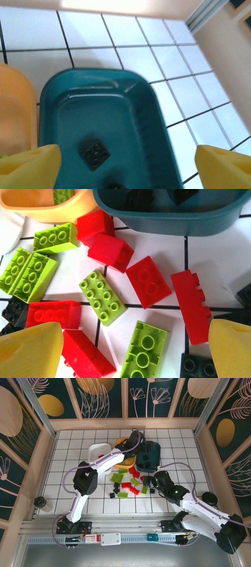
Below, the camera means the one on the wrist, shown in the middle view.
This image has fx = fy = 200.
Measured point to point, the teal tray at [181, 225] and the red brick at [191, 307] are 0.075m apart.
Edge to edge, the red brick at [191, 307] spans 0.020m.
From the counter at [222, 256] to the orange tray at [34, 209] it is 0.222m.
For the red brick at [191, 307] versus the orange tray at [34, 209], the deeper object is the orange tray.
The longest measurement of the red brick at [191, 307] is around 0.062m.
